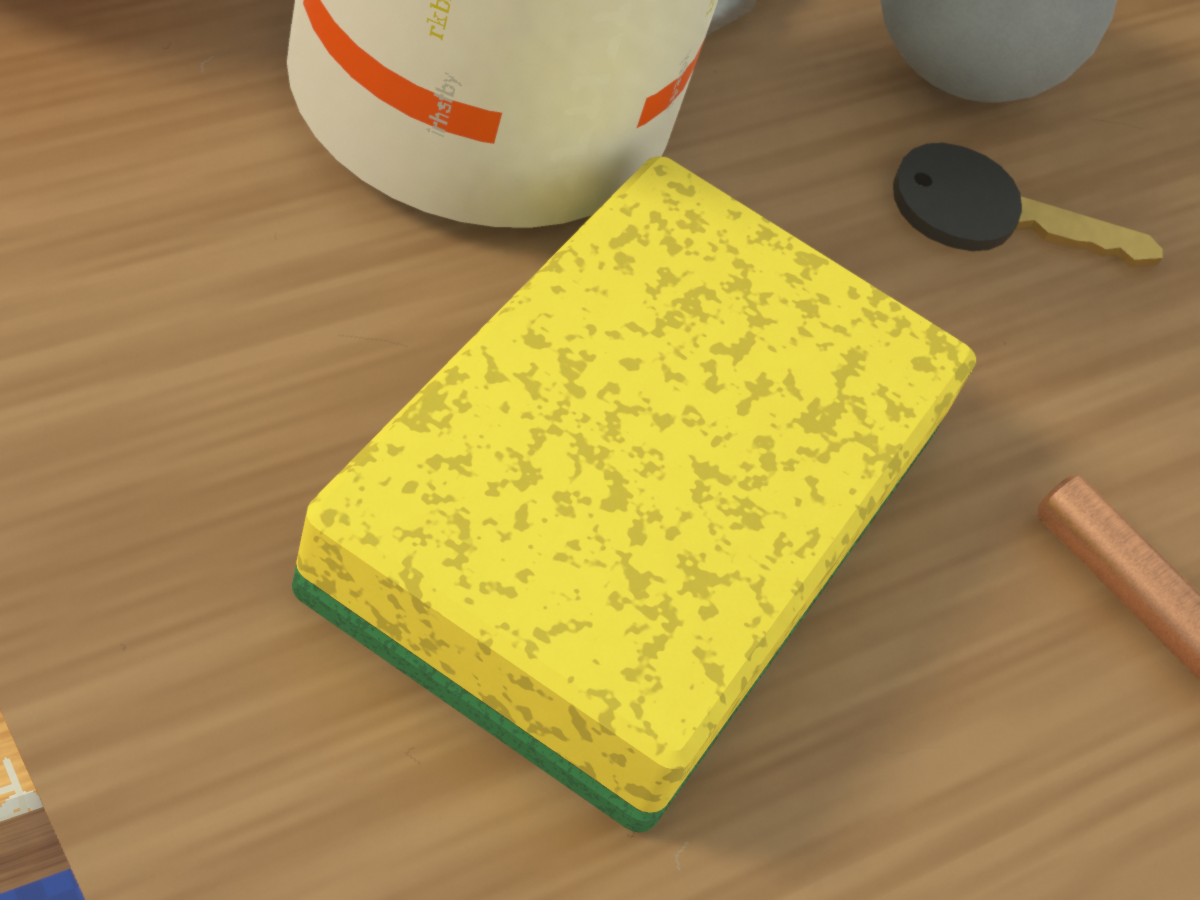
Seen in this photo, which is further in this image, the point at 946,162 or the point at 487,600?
the point at 946,162

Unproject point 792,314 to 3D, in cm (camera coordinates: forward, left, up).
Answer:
(36.9, -3.4, 2.4)

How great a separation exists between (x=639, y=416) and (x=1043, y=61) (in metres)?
0.14

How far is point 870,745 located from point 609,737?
2.21 inches

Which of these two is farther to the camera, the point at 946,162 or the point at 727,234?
the point at 946,162

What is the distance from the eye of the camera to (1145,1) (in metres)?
0.49

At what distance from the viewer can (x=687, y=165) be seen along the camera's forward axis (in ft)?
1.38

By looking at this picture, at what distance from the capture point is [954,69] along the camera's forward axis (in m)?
0.43

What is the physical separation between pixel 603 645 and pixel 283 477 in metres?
0.07

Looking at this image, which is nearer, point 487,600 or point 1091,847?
point 487,600

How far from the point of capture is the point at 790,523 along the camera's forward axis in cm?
34.1

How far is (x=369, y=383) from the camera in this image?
370 millimetres

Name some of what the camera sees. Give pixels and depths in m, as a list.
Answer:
- key [995,207]: 0.429 m

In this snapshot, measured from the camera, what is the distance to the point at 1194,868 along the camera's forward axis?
13.72 inches

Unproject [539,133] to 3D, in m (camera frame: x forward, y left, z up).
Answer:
(0.372, 0.011, 0.057)

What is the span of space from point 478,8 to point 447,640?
0.11 meters

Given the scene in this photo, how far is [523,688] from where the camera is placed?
31.8 centimetres

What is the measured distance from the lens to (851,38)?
45.6cm
